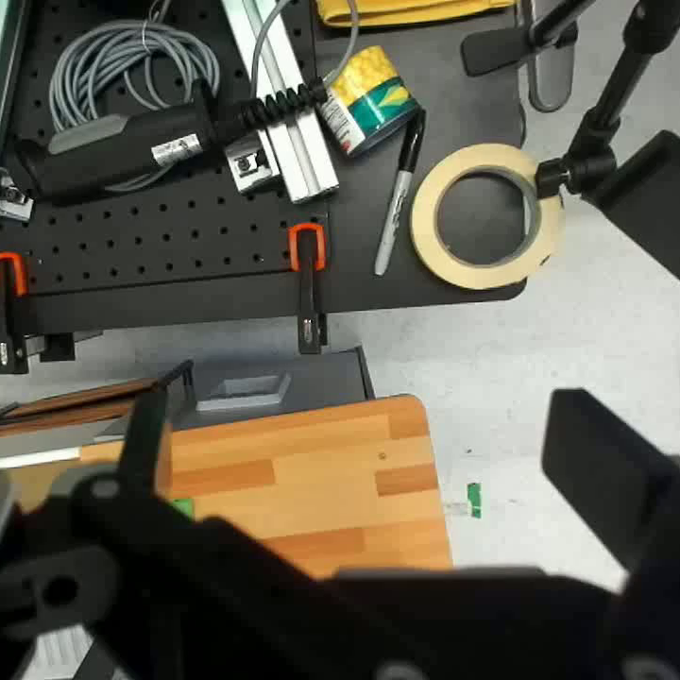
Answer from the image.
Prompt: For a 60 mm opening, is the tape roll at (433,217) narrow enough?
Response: no

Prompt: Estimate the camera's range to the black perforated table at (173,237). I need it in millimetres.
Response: 585 mm

